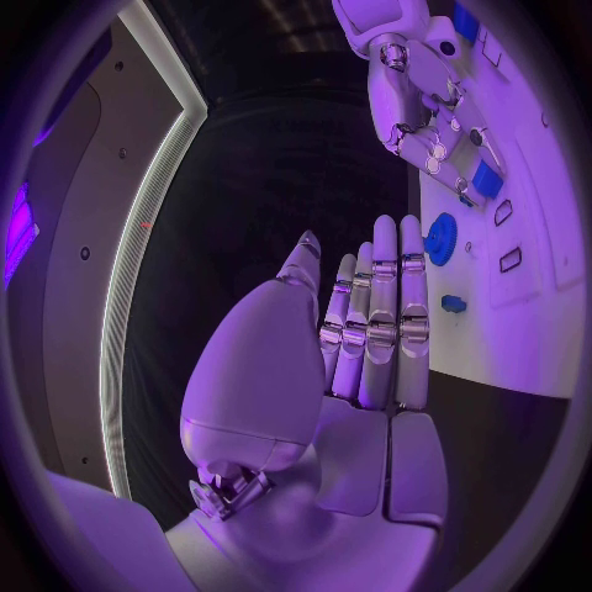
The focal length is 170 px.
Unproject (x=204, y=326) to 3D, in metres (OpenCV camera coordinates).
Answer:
(-0.462, 0.118, 0.724)

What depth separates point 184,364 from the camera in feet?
2.31

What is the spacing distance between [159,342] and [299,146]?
1248 mm

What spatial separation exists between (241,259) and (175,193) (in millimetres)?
995

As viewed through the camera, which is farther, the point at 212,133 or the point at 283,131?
the point at 212,133

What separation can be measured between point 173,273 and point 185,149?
1.09 m

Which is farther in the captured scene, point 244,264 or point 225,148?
point 225,148

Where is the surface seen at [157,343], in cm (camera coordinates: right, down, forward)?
(-92.4, 24.9, 82.6)

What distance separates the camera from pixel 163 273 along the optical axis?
0.91 m

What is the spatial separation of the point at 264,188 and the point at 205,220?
1.310 feet

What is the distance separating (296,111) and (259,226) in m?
0.71

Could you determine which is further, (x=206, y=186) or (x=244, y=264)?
(x=206, y=186)

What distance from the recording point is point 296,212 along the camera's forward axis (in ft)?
2.21

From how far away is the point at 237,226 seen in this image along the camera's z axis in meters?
0.76

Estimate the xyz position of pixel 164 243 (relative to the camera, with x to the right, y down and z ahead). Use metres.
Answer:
(-0.998, -0.312, 0.966)

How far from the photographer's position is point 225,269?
0.74 m

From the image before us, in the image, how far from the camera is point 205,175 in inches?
36.80

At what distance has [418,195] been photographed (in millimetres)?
277

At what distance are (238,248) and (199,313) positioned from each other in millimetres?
338

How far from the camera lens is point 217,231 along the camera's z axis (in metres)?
0.80

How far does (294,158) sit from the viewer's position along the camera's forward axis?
0.74 meters
